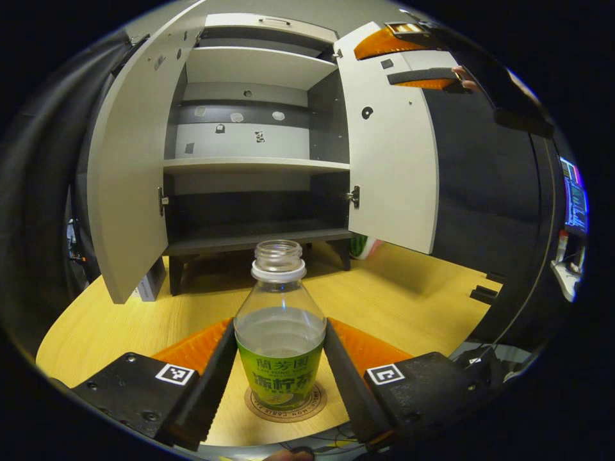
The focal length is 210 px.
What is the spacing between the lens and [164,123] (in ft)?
0.867

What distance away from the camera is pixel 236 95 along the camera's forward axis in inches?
21.49

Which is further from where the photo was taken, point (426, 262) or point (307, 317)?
point (426, 262)

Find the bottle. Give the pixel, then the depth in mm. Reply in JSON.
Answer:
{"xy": [280, 346], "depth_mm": 104}

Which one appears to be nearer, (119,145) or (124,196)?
(119,145)

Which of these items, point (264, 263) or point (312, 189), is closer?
point (264, 263)

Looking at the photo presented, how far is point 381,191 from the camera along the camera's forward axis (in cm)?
42.4

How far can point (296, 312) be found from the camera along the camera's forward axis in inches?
4.52

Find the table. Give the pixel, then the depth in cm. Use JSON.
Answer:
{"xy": [128, 326], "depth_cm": 24.3}

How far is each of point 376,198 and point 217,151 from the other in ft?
1.647

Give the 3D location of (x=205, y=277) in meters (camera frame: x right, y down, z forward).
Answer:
(-0.279, 0.149, 0.500)

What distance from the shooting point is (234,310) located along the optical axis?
383mm

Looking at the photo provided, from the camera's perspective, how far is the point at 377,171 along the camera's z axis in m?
0.424

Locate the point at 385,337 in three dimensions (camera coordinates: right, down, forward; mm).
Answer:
(154, 223, 317)

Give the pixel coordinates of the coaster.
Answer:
[287, 415]

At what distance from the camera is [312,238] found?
0.489 m

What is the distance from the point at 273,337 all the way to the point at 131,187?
245 millimetres

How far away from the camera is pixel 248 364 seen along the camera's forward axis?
0.109m

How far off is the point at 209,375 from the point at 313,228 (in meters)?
0.526

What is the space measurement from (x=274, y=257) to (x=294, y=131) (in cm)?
71.0
